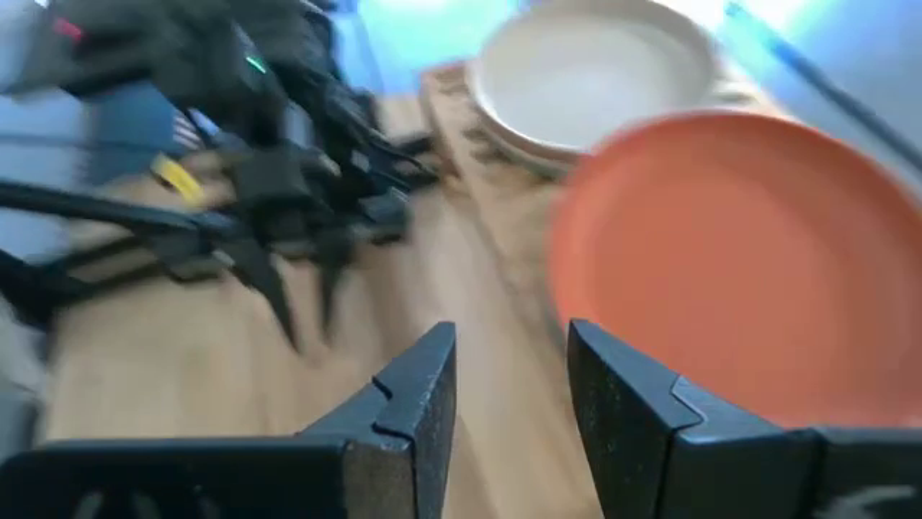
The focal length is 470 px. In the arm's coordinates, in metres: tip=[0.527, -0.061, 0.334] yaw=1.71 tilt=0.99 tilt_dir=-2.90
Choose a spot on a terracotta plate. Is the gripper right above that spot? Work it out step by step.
Terracotta plate: pixel (735, 254)
Going straight down, the gripper lands: below the picture
Error right in the picture ≈ 0.121 m
Error up in the picture ≈ 0.107 m
Picture right, in the arm's axes = (cos(yaw), sin(yaw)) = (cos(1.71), sin(1.71)) = (-0.139, 0.990)
Picture up, in the arm's axes = (-sin(yaw), cos(yaw)) = (-0.990, -0.139)
Move = error right * picture right + error up * picture up = 0.121 * (-0.139, 0.990) + 0.107 * (-0.990, -0.139) = (-0.123, 0.105) m
Target = tip + move = (0.527, -0.061) + (-0.123, 0.105) = (0.404, 0.044) m
Distance to move = sqrt((-0.123)^2 + 0.105^2) = 0.162 m
Lined up (within 0.02 m)? 0.162 >= 0.02, so no
